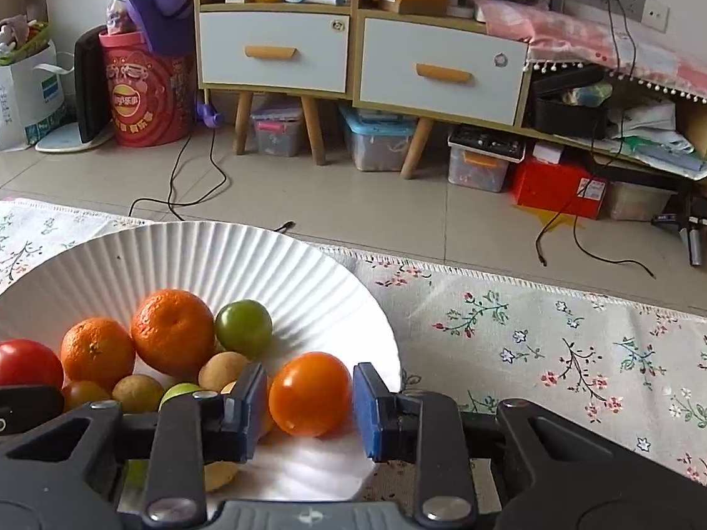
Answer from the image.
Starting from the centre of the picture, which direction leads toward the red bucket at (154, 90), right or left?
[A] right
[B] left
B
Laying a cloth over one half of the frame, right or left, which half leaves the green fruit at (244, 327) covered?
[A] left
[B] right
A
